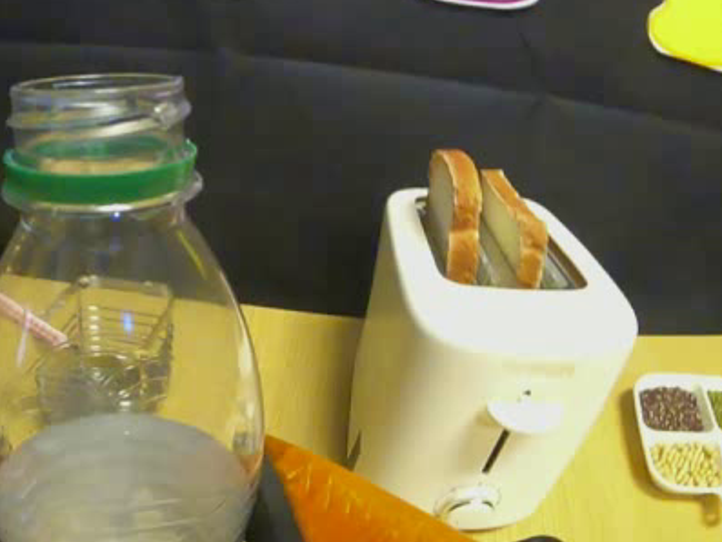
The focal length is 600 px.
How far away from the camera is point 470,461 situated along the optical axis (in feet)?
0.931

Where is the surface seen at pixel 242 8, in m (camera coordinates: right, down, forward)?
(-0.092, -0.270, 0.483)

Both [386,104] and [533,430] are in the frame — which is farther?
[386,104]

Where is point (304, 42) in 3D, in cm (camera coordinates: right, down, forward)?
(-4.0, -23.3, 50.4)

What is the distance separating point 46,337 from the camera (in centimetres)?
8.5

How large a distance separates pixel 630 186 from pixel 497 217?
0.345m

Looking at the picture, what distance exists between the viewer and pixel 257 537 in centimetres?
11.7

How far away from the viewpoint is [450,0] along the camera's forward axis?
1.655 feet

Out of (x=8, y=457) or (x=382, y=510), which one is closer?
(x=8, y=457)

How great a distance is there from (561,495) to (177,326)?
36.3cm

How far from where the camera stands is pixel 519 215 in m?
0.322

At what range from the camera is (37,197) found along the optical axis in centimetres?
7.8

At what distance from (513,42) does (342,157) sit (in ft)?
0.704

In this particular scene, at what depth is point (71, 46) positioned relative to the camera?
1.566 feet

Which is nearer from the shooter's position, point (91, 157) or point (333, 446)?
point (91, 157)

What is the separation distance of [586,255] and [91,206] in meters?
0.311

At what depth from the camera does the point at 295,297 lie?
615mm

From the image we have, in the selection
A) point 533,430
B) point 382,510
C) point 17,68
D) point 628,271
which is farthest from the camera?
point 628,271

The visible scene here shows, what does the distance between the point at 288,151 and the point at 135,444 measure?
48.3 centimetres

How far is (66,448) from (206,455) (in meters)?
0.025

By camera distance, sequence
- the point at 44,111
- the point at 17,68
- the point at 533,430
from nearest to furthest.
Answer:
the point at 44,111 → the point at 533,430 → the point at 17,68

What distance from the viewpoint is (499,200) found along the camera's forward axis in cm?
35.5

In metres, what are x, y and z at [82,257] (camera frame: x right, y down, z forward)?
(-0.042, -0.002, 0.084)
